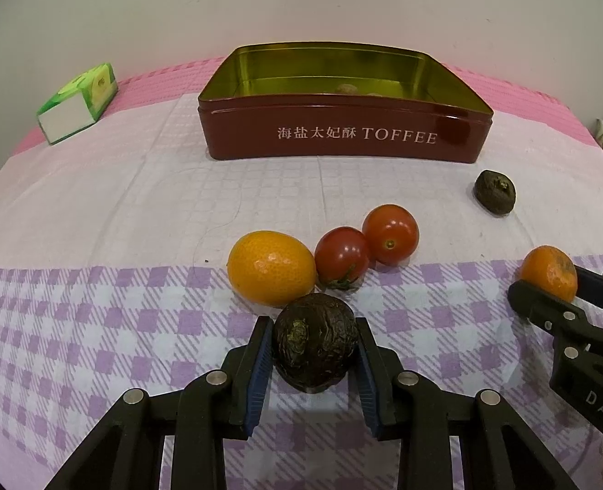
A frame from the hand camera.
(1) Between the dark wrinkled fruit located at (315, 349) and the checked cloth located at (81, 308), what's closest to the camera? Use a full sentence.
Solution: Comparing the dark wrinkled fruit located at (315, 349) with the checked cloth located at (81, 308), the nearer to the camera is the dark wrinkled fruit.
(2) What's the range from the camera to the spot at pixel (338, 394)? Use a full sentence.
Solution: Seen from the camera, the spot at pixel (338, 394) lies at a depth of 10.7 centimetres.
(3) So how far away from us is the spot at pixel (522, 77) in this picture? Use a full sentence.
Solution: Measured from the camera, the spot at pixel (522, 77) is 35.5 centimetres away.
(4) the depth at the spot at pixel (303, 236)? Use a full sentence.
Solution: The camera depth at the spot at pixel (303, 236) is 15.9 centimetres.
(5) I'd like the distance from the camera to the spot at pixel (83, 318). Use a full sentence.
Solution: Along the camera's viewing axis, the spot at pixel (83, 318) is 12.6 centimetres out.
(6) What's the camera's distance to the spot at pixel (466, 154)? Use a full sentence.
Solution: The spot at pixel (466, 154) is at a depth of 19.6 centimetres.
